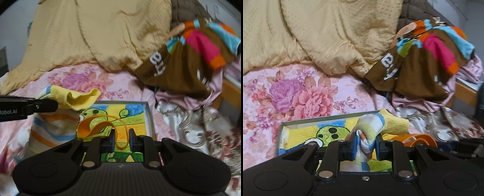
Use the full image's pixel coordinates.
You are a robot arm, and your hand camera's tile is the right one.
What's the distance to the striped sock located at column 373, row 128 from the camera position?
Looks like 13.4 cm.
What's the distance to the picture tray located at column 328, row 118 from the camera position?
Looks like 40.8 cm.
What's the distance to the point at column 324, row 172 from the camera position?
Looks like 5.9 cm.
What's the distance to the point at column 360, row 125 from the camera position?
Looks like 13.8 cm.
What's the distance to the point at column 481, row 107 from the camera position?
Looks like 30.9 cm.
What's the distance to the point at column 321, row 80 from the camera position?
Looks like 49.2 cm.
